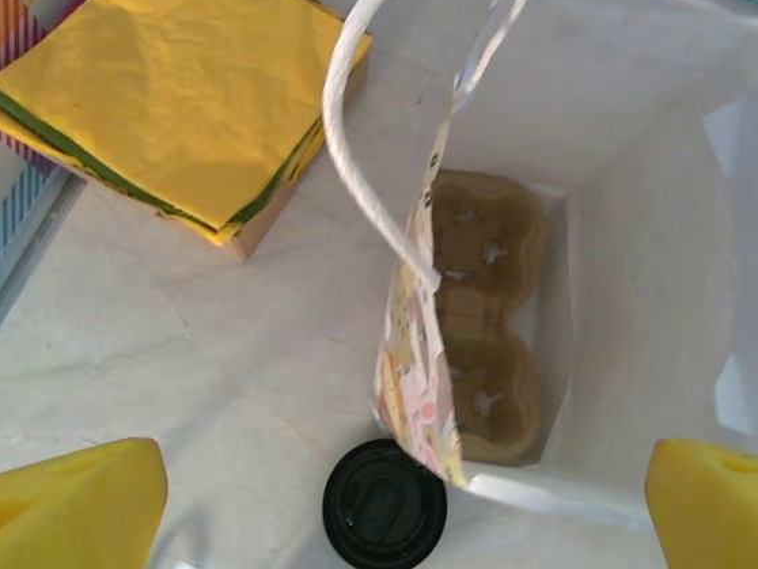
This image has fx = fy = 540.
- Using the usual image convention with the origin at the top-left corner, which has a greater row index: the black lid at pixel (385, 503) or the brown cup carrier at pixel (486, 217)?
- The black lid.
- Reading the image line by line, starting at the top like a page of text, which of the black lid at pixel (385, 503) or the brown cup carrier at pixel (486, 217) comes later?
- The black lid.
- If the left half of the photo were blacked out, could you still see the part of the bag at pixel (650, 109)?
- Yes.
